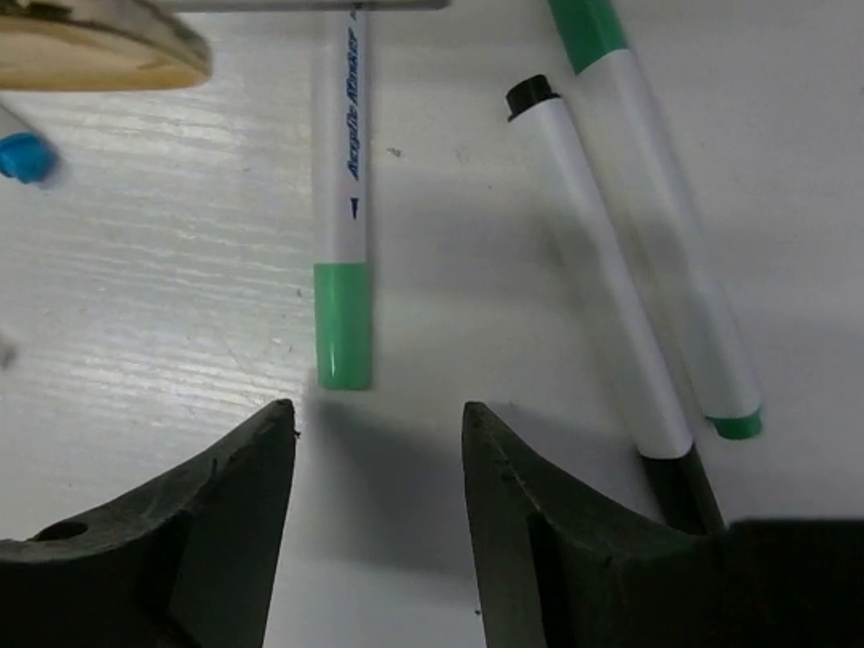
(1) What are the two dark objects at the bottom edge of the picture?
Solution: Gripper fingers
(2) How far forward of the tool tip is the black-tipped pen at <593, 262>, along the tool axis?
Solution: Approx. 1.1 inches
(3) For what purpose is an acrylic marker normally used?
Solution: An acrylic marker is normally used for drawing, colouring or writing on various surfaces.
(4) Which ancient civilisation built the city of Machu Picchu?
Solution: Machu Picchu was built by the Inca civilisation.
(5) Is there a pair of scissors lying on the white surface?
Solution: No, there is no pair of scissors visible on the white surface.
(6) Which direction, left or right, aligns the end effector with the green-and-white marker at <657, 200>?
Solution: Right
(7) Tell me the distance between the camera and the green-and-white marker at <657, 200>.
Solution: Approx. 5.8 inches
